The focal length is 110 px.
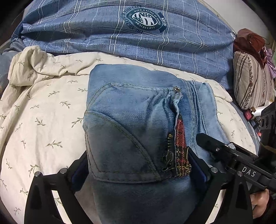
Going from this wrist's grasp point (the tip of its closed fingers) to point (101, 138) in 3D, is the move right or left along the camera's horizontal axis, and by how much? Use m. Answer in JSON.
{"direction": "left", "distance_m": 0.031}

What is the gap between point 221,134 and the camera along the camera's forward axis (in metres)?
0.131

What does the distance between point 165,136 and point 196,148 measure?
6.4cm

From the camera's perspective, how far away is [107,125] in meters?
0.090

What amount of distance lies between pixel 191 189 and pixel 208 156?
63mm

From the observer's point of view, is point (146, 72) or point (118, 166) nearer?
point (118, 166)

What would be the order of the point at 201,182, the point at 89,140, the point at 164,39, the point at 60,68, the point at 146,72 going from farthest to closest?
the point at 164,39, the point at 60,68, the point at 146,72, the point at 89,140, the point at 201,182

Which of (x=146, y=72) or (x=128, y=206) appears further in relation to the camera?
(x=146, y=72)

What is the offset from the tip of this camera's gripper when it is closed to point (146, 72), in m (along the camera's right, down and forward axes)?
(0.013, -0.102, 0.011)

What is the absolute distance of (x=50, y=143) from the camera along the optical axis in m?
0.104

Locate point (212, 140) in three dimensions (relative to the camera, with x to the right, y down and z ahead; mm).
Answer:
(100, 29, 114)

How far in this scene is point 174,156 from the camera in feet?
0.282

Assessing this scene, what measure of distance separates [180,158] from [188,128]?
4.6 cm

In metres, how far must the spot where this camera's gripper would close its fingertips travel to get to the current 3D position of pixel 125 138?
0.048

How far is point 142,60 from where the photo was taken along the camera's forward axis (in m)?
0.292

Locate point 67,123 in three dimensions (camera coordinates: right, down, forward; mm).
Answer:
(-102, 7, 131)

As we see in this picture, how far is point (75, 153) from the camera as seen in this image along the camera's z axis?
0.356 feet

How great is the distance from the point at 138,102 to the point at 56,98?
161mm

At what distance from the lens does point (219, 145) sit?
103 mm

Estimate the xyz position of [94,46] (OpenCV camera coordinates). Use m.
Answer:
(-0.127, -0.210, 0.238)

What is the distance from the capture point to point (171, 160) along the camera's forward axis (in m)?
0.085

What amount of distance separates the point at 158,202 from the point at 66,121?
0.154 metres

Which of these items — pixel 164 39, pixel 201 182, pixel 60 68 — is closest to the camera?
pixel 201 182

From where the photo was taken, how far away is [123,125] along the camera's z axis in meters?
0.091

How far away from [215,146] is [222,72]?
0.501 m

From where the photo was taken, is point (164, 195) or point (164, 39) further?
point (164, 39)

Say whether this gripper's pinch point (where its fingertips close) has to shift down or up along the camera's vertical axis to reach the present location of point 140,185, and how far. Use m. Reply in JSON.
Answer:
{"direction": "down", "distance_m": 0.021}
